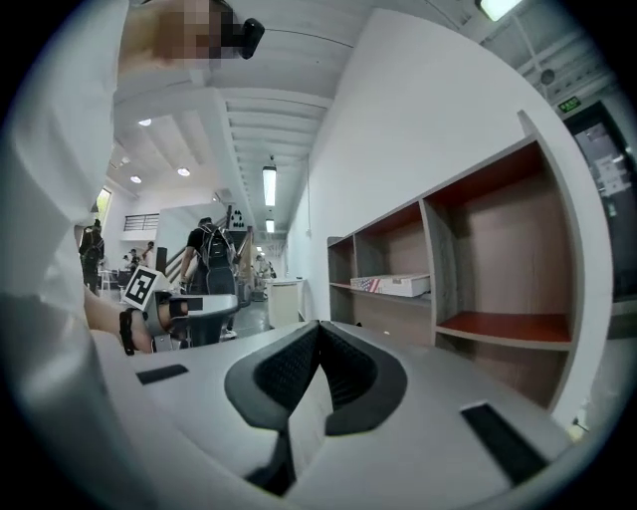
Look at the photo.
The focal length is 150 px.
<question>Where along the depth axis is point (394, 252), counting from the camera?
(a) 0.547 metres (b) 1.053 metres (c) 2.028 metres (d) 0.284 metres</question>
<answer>(a)</answer>
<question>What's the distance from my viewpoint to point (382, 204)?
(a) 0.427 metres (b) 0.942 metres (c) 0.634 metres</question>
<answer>(c)</answer>
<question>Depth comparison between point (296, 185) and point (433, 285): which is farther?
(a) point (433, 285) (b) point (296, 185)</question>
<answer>(b)</answer>
